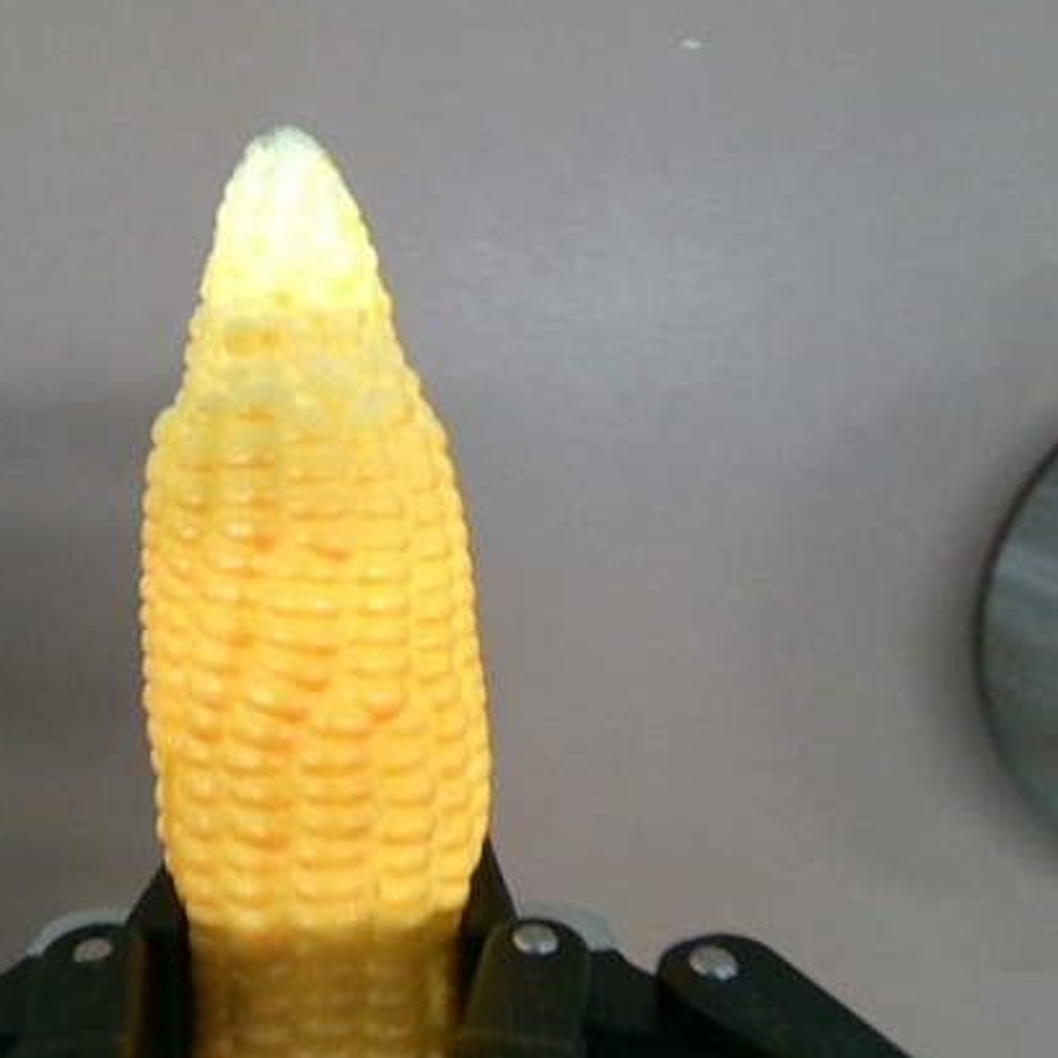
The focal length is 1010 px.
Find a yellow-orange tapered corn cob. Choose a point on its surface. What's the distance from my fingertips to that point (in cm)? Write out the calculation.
Where the fingertips would meet: pixel (339, 854), depth ≈ 16.4 cm
Yellow-orange tapered corn cob: pixel (315, 691), depth ≈ 11.7 cm
Ahead = object depth - fingertip depth = 11.7 - 16.4 = -4.7 cm
Right of the fingertips ≈ 0.0 cm
Down from the fingertips ≈ -3.6 cm
Distance = sqrt(ahead^2 + right^2 + down^2) = sqrt((-4.7)^2 + 0.0^2 + (-3.6)^2) = 5.9 cm
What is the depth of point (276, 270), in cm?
12.1
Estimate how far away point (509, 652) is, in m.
0.42
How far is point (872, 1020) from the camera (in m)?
0.45
